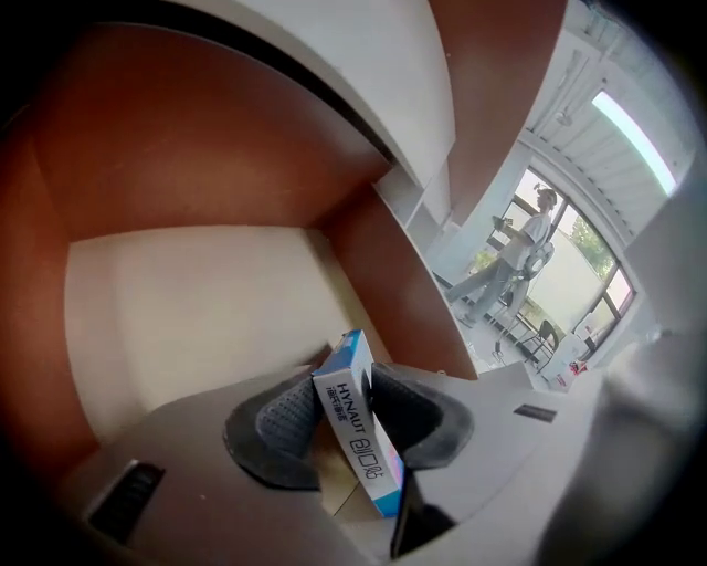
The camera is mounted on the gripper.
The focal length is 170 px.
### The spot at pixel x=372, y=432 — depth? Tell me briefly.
I'd estimate 3.1 inches.

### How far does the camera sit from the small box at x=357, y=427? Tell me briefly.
Somewhere near 3.1 inches.

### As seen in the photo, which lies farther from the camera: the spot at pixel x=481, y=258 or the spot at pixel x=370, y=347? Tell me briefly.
The spot at pixel x=481, y=258 is farther.

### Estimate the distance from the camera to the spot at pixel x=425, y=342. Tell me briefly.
Approximately 7.2 inches.

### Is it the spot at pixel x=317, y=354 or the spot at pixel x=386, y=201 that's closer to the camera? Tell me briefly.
The spot at pixel x=317, y=354 is nearer.

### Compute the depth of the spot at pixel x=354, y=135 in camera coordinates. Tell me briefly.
4.1 inches, roughly.

